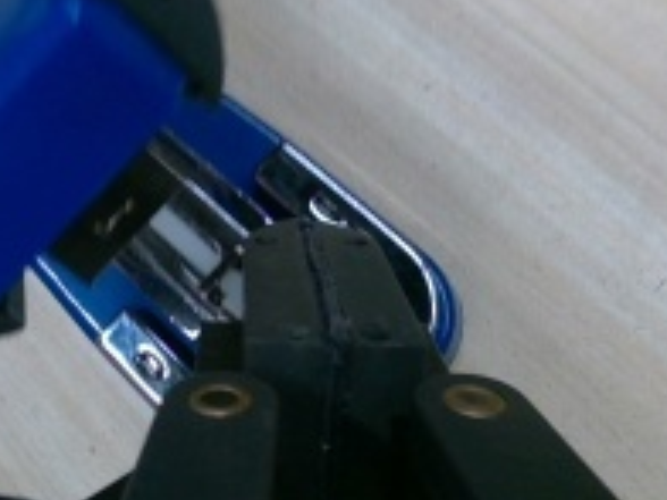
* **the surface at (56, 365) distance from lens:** 6.0 inches
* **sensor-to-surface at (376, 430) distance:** 2.8 inches
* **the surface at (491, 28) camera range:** 6.5 inches
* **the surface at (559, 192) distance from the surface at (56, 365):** 4.3 inches
